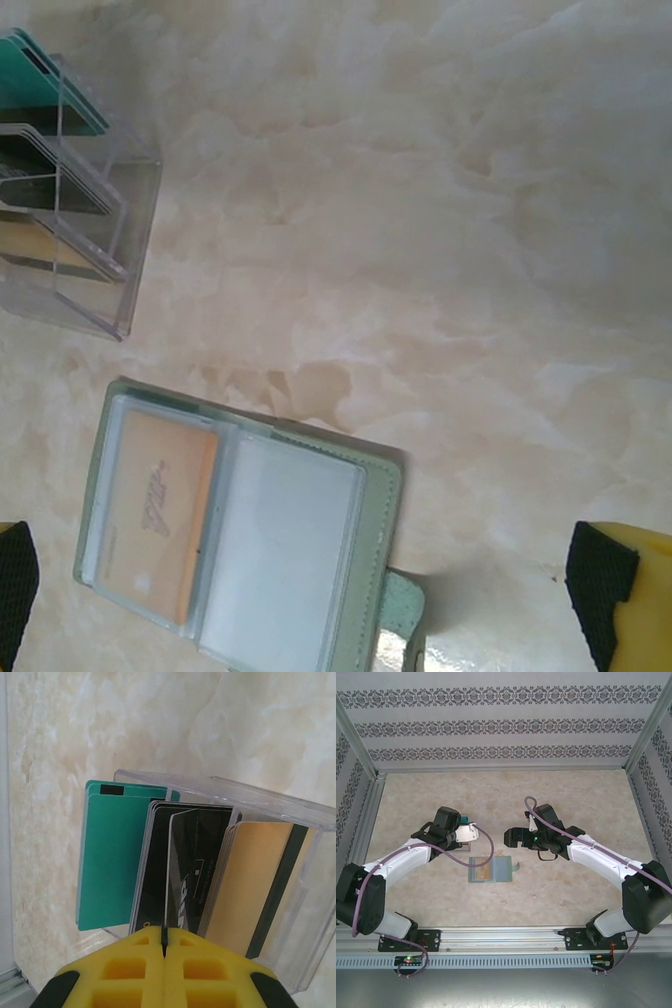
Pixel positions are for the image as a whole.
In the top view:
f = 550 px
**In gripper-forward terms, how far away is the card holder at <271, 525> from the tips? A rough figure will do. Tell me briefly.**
Something like 4 inches.

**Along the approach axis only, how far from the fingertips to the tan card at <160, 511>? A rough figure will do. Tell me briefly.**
5 inches forward.

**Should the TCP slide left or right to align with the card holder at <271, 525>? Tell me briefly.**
My answer: left.

